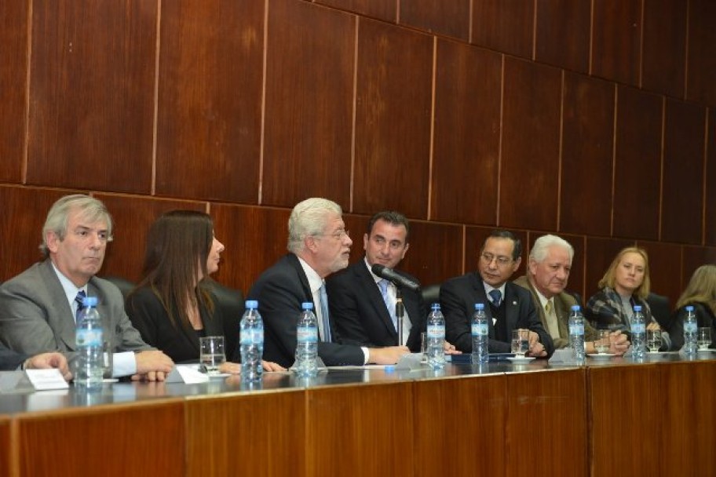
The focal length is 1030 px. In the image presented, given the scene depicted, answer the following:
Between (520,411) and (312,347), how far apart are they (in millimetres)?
724

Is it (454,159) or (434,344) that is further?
(454,159)

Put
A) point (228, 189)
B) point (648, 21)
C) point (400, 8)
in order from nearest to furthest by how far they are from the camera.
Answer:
point (228, 189)
point (400, 8)
point (648, 21)

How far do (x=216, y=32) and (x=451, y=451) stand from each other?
2732 mm

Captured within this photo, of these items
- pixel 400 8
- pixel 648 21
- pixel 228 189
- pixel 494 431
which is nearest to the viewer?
pixel 494 431

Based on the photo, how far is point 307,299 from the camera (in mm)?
4113

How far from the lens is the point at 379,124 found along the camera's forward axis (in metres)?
5.87

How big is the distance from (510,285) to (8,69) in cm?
267

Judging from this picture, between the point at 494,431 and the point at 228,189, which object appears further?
the point at 228,189

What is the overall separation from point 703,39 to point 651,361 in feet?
16.4

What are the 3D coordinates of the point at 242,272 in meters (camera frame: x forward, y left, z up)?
(5.18, 0.58, -0.17)

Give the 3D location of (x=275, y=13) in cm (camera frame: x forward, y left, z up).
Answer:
(534, 43, 117)

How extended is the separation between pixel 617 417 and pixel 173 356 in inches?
64.5

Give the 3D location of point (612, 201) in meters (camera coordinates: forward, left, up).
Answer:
(7.54, -1.87, 0.27)

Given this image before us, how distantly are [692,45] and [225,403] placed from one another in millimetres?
6844

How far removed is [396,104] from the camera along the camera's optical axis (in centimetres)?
596

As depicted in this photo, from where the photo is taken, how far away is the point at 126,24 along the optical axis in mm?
4684

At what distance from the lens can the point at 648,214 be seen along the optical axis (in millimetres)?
7863

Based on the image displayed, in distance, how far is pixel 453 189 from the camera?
6.34m

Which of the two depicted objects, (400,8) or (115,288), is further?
(400,8)

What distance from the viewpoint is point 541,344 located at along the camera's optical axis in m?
4.65

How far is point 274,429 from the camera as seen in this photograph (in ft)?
8.49

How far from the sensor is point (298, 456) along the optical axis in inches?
104
